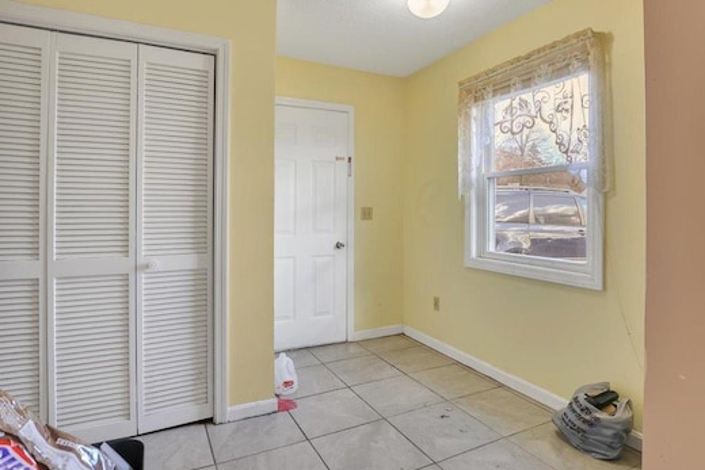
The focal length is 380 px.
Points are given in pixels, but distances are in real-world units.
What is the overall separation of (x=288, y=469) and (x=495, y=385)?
1516 millimetres

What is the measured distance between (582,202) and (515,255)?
575 mm

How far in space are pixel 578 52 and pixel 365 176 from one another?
75.5 inches

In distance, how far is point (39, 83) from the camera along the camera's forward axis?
1.77m

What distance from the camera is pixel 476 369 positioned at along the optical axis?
9.37 ft

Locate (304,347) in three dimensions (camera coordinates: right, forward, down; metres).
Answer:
(-0.42, 3.35, 0.97)

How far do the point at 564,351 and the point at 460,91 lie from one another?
193 centimetres

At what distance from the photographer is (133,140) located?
194 centimetres

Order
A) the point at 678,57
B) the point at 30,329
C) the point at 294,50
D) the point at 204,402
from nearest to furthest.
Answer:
the point at 678,57 → the point at 30,329 → the point at 204,402 → the point at 294,50

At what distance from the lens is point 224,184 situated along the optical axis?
6.85 ft

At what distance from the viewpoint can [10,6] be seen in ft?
5.49

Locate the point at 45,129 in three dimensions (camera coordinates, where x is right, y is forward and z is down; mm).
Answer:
(-1461, 1792, -507)

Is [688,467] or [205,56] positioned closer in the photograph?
[688,467]

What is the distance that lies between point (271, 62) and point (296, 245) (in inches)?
61.3

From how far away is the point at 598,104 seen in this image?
195 cm

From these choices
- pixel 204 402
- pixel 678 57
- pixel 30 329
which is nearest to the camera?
pixel 678 57

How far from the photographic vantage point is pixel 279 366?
101 inches

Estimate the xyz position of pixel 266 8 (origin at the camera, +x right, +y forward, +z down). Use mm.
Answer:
(-503, 2148, -1326)

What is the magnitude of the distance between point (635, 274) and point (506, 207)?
3.04ft

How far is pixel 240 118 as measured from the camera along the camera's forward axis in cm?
212

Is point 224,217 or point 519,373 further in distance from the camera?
point 519,373

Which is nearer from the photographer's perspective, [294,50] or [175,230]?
[175,230]

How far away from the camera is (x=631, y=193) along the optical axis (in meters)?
1.88
